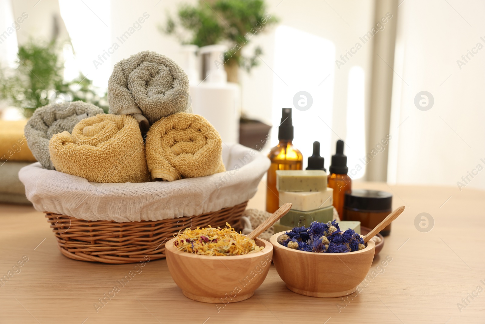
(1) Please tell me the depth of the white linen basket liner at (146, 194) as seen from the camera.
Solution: It's 26.6 inches away.
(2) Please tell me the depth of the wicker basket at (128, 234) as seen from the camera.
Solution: It's 28.1 inches away.
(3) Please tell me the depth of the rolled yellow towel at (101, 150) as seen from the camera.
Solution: It's 26.9 inches away.
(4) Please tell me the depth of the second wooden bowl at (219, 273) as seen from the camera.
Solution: It's 23.7 inches away.
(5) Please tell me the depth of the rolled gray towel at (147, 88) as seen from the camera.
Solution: It's 28.5 inches away.
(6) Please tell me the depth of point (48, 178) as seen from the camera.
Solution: It's 27.0 inches away.
